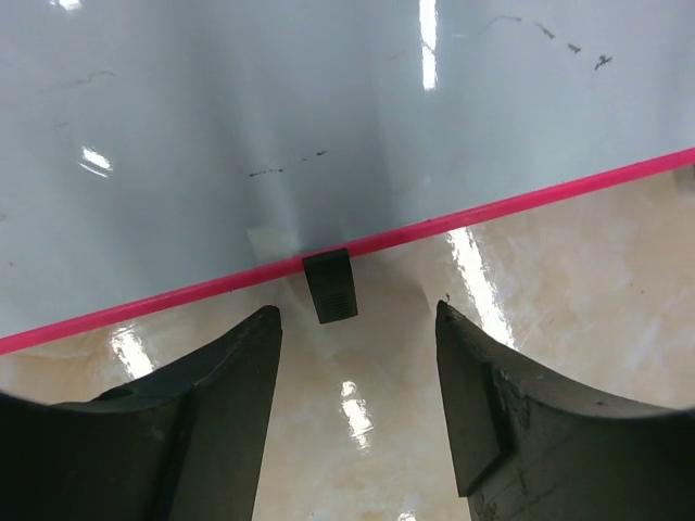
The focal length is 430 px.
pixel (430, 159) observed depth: 10.7 cm
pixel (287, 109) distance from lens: 9.3 cm
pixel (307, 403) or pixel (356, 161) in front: Pixel (356, 161)
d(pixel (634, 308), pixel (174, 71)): 17.7 cm
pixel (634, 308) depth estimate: 16.5 cm
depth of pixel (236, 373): 9.8 cm
